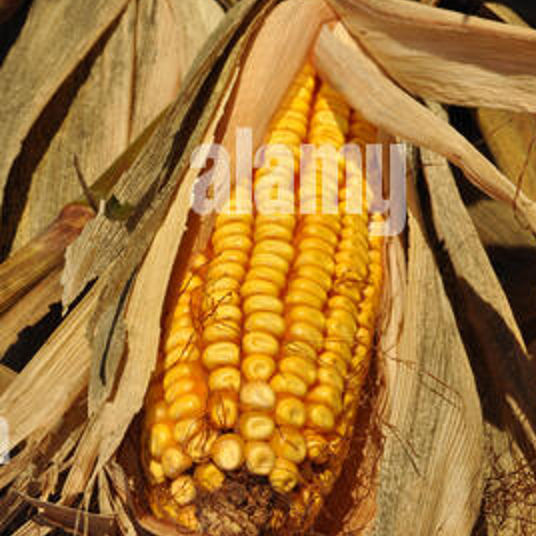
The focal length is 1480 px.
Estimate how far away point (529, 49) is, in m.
0.519
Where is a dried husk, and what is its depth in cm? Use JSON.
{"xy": [421, 447], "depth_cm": 50.3}
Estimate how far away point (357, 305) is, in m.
0.518
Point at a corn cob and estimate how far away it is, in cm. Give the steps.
Location: (271, 335)
Endpoints: (203, 527), (331, 91)
Span in the image = √((331 − 203)² + (527 − 91)²) = 454 px
Real span ≈ 15.0 cm
Depth = focal length × real span / span in the image = 1480 × 15.0 / 454 = 48.9 cm
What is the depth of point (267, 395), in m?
0.472
